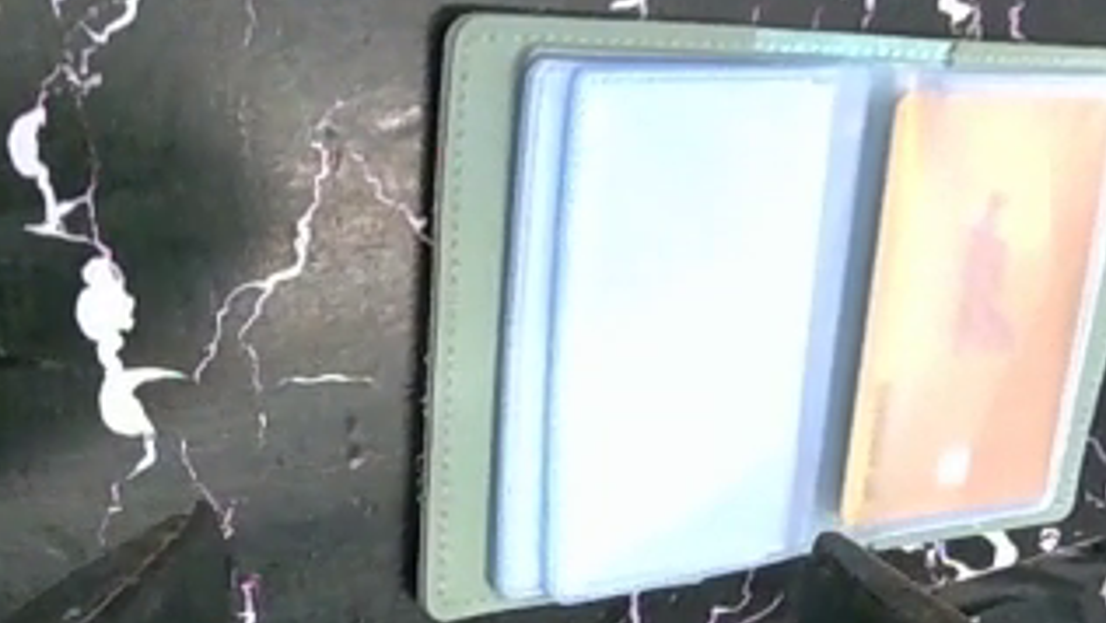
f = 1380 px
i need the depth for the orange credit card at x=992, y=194 26.5 cm
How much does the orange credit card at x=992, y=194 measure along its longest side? 8.9 cm
